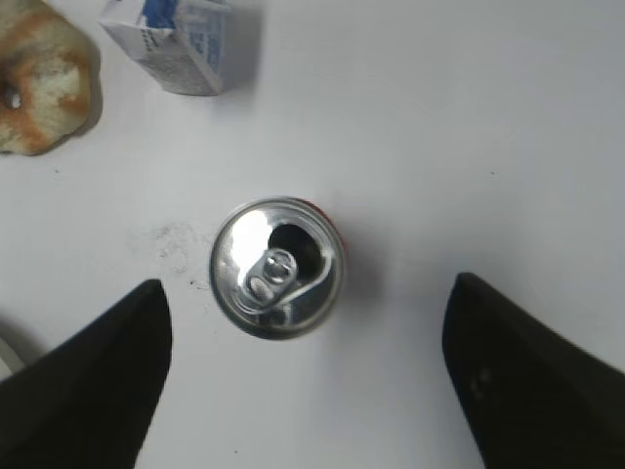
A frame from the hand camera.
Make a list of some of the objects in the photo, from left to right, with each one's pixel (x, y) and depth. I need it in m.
brown bagel: [45, 94]; 0.289 m
blue and white box: [180, 43]; 0.226 m
silver soda can: [276, 268]; 0.174 m

